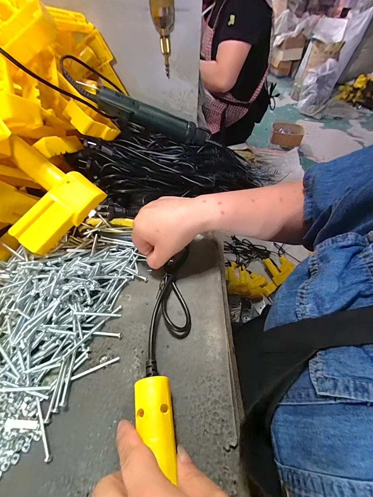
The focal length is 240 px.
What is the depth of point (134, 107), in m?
0.43
